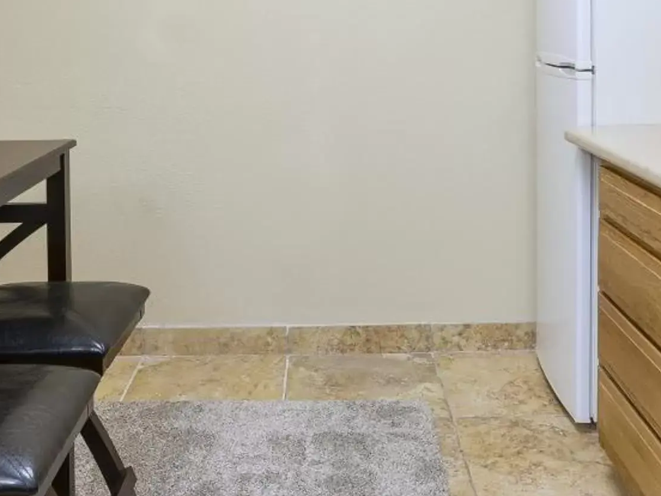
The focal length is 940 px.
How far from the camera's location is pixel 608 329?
8.23ft

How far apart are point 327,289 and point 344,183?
1.37 feet

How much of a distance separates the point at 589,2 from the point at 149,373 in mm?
2007

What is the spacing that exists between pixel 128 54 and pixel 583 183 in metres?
1.74

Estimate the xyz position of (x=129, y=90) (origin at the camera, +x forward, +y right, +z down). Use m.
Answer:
(3.50, -0.75, -0.59)

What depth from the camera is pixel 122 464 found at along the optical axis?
97.8 inches

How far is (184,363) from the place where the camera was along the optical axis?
11.8 feet

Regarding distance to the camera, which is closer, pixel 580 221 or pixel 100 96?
pixel 580 221

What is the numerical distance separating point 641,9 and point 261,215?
159 cm

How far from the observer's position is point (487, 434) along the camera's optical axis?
9.65 feet

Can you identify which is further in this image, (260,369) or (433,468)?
(260,369)

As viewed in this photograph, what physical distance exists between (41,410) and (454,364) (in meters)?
2.23

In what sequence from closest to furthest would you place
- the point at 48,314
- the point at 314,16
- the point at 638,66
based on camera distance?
the point at 48,314 < the point at 638,66 < the point at 314,16

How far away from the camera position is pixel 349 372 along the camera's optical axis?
3.48m

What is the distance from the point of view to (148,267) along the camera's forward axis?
364 cm

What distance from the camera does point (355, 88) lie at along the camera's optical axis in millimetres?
3512

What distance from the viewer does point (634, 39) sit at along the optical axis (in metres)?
2.69

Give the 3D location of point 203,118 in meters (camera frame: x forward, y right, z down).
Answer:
(3.52, -0.47, -0.49)

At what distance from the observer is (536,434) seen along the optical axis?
2.93 metres

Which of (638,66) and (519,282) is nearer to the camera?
(638,66)

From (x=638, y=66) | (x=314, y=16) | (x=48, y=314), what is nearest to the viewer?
(x=48, y=314)

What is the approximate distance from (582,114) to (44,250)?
211 cm

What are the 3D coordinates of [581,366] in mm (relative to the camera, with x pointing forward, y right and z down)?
(2907, 767, 355)
